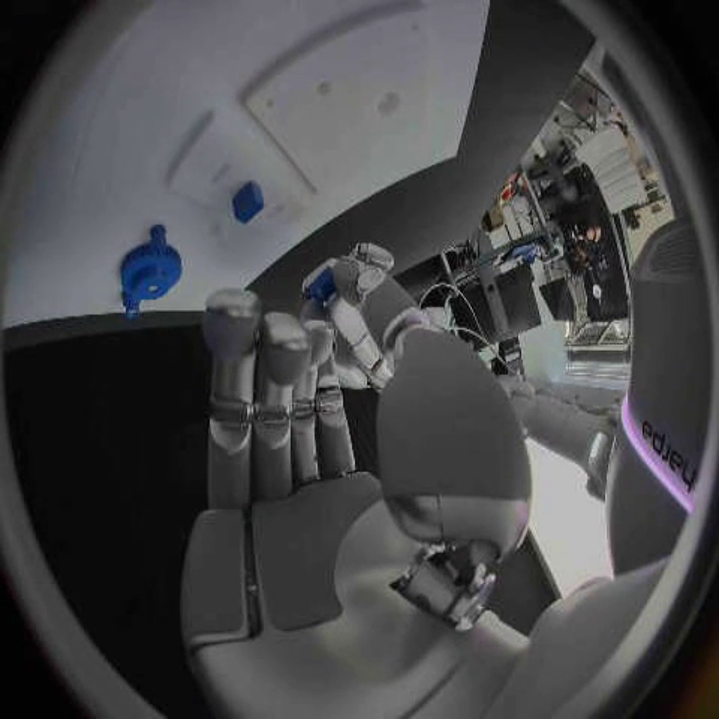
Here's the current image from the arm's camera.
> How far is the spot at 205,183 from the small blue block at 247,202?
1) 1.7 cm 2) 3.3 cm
2
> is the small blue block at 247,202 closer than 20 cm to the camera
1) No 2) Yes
2
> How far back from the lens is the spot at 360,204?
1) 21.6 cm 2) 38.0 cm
1
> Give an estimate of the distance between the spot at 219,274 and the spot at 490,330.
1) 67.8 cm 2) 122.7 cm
2
